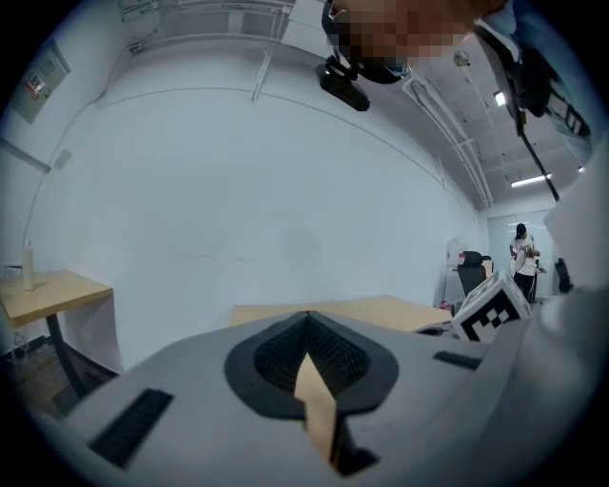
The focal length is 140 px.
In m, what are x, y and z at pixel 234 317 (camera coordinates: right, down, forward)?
(-0.252, 0.263, 0.451)

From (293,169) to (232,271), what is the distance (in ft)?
1.865

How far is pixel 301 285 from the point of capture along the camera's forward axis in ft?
2.204

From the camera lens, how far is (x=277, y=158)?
25.79 inches

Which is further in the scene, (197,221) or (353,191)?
(353,191)

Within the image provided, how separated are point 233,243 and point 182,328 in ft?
1.545

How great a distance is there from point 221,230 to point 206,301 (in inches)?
12.51

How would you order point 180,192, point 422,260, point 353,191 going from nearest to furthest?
point 180,192
point 353,191
point 422,260

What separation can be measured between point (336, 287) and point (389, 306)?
0.287 meters

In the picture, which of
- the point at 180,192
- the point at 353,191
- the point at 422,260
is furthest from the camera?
the point at 422,260

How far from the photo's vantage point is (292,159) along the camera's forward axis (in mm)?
683

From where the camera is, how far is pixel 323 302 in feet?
2.220

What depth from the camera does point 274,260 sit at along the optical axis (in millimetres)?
635

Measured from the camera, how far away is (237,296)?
1.874 feet

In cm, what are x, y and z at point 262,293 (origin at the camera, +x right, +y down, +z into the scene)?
(-19.2, 22.1, 60.8)

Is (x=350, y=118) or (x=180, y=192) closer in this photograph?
(x=180, y=192)

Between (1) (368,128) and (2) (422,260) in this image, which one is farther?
(2) (422,260)

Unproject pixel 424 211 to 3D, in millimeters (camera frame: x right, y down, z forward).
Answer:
(1120, -304, 1102)

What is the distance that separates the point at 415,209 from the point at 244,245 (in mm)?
1322

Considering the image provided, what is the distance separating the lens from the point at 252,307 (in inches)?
21.49

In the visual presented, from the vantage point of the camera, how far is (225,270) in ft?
1.847

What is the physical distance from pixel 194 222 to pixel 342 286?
781mm

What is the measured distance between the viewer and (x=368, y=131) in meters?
0.899
